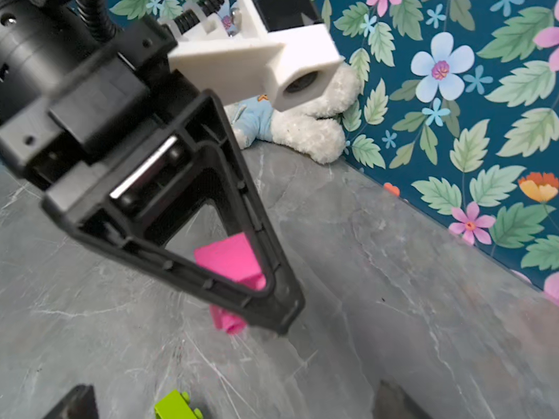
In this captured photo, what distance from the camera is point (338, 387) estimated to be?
0.324 metres

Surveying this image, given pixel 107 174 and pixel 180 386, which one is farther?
pixel 180 386

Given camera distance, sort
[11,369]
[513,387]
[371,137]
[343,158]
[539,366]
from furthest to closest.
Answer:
[343,158] → [371,137] → [539,366] → [513,387] → [11,369]

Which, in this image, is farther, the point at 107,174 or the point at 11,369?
the point at 11,369

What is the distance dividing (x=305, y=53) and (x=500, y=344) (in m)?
0.377

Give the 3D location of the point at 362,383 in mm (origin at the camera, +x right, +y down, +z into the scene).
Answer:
(71, 145, 332)

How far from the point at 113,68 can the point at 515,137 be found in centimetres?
50.8

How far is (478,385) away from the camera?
1.165 ft

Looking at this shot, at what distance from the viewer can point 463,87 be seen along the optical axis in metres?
0.515

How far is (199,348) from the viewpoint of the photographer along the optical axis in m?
0.326

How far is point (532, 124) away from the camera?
465 millimetres

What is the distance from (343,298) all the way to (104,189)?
352 millimetres

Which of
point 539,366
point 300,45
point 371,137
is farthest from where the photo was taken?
point 371,137

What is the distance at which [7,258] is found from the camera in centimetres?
36.4

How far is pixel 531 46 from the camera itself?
1.477 feet

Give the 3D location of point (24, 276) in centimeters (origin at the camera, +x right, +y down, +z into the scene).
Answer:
(-28.2, 6.9, 35.0)

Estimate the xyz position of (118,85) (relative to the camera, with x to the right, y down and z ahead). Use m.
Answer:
(-0.048, -0.035, 0.099)

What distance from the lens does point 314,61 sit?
153 millimetres

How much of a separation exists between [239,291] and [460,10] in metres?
0.533

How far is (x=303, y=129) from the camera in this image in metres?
0.632

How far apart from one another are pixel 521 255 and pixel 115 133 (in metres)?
0.530

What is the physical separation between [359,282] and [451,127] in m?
0.258

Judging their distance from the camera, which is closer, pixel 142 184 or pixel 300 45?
pixel 142 184
